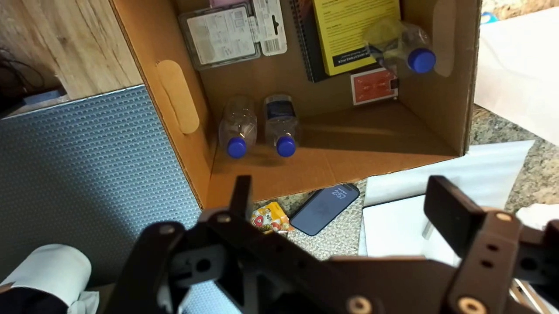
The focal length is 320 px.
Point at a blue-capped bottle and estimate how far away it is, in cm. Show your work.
Location: (237, 125)
Opposite edges: (219, 127), (256, 127)
Apparent size = 256 - 219 = 37 px
True size ≈ 6.2 cm
Distance = focal length * true size / apparent size = 320 * 6.2 / 37 = 53.6 cm
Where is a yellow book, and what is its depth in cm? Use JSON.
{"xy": [346, 16], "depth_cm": 54.5}
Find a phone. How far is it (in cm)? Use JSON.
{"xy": [330, 199], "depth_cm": 62.9}
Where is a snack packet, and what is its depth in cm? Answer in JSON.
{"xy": [268, 219], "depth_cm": 63.1}
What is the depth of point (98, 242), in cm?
186.4
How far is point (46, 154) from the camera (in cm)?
156.1
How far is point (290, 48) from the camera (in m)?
0.598
